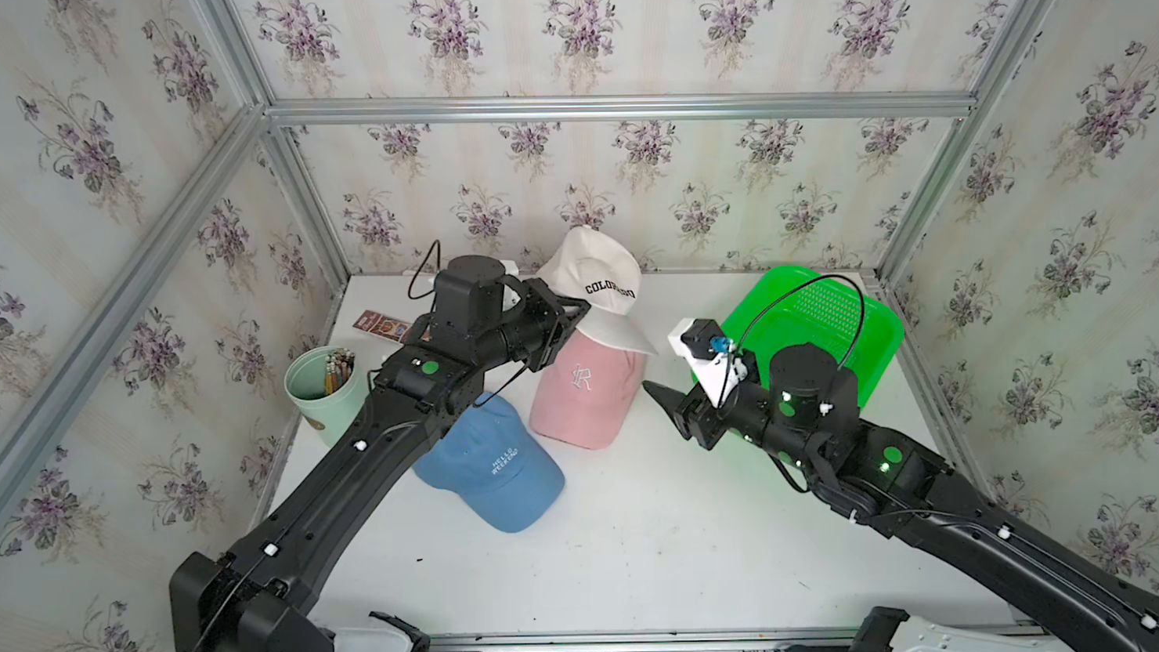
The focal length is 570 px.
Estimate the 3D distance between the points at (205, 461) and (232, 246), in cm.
33.2
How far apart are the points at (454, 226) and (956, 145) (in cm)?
95.3
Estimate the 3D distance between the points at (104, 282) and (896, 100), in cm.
117.6
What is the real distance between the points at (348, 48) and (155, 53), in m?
0.26
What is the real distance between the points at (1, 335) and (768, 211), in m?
1.13
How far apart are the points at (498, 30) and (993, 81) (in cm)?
79.9
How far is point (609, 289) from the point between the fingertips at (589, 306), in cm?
5.8
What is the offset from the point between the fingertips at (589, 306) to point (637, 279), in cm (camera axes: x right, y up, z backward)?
6.8, 4.3, -9.5
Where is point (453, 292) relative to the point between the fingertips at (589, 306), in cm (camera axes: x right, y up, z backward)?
-12.5, 0.6, 19.6
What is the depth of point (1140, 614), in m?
0.41
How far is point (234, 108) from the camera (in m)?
0.90
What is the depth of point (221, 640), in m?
0.43
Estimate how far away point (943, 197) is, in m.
1.09
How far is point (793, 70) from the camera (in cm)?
95.6
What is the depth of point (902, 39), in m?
0.91
